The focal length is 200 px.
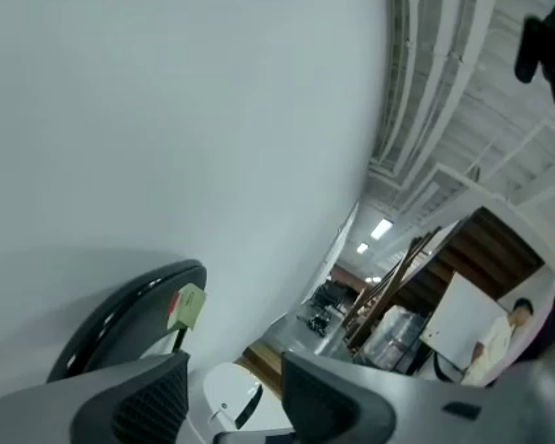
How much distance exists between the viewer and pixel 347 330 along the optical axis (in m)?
3.995

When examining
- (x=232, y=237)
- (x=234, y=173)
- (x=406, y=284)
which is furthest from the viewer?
(x=406, y=284)

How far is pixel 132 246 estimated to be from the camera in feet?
0.849

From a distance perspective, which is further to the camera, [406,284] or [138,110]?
[406,284]

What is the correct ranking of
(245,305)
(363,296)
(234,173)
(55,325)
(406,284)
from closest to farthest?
(55,325), (234,173), (245,305), (406,284), (363,296)

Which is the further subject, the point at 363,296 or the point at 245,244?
the point at 363,296

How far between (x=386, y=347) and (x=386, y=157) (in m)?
2.438

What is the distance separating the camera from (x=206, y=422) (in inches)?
17.15

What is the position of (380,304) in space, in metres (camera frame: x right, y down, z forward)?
(1.989, 1.464, 3.435)

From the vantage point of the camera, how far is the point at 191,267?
29.3 centimetres

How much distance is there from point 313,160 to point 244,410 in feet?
3.263

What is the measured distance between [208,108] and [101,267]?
0.986 ft

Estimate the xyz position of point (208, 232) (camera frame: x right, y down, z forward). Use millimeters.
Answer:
(-152, 21, 423)

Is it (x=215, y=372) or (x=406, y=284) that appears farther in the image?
(x=406, y=284)

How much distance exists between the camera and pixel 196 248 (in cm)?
40.9

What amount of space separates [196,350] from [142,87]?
0.880m

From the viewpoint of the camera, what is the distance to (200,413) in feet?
1.512

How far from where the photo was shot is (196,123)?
0.279 meters

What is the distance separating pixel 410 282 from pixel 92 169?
397.6cm

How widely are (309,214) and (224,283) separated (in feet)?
2.156

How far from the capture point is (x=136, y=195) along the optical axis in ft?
0.774

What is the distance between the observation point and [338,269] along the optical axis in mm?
7578

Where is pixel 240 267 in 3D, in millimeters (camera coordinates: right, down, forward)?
(-125, 157, 655)
